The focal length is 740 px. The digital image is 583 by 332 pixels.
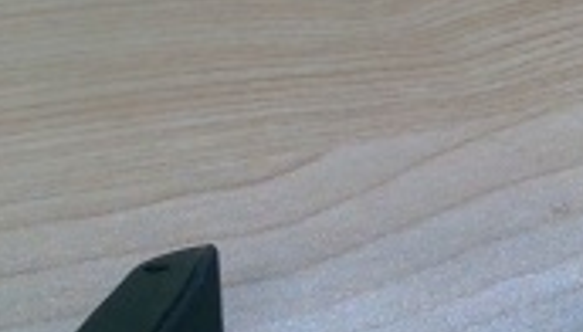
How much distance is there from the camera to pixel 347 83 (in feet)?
0.465

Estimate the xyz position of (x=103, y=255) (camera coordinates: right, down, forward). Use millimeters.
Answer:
(-31, 15, 124)

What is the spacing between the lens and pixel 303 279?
0.118 meters

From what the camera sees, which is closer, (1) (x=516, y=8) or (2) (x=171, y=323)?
(2) (x=171, y=323)

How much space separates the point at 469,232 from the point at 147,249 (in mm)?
53

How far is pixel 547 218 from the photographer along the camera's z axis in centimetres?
12.1

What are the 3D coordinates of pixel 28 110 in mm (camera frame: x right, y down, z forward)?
(-48, -10, 144)

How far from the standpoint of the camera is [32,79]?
14.8 centimetres

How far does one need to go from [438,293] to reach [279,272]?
0.085 feet

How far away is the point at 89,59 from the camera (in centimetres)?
15.0

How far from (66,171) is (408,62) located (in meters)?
0.066

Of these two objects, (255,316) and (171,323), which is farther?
(255,316)

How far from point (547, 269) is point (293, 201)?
0.044 metres

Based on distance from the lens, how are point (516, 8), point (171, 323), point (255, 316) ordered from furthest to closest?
point (516, 8), point (255, 316), point (171, 323)

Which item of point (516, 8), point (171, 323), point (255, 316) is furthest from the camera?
point (516, 8)

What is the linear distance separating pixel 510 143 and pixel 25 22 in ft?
0.323

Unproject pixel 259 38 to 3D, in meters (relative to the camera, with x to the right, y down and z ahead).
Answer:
(-0.006, -0.024, 0.150)

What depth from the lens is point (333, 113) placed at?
0.452ft

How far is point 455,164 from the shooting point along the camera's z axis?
12.9 centimetres

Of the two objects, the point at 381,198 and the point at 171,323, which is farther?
the point at 381,198

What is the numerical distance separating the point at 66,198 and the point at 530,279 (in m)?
0.080

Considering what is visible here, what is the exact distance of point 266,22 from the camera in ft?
0.502

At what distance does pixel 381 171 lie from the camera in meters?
0.129
